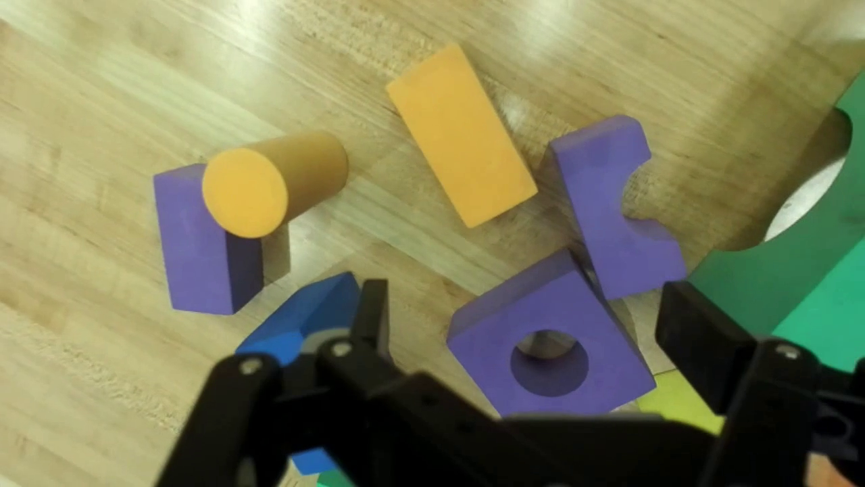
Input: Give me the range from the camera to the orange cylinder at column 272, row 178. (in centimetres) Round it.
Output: The distance between the lens and the orange cylinder at column 272, row 178 is 20 cm.
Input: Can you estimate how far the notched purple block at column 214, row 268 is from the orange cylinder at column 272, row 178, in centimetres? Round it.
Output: The orange cylinder at column 272, row 178 and the notched purple block at column 214, row 268 are 9 cm apart.
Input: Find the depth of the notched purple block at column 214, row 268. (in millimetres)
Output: The camera sees the notched purple block at column 214, row 268 at a depth of 262 mm.
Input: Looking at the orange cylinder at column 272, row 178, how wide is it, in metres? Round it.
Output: The real-world width of the orange cylinder at column 272, row 178 is close to 0.04 m.
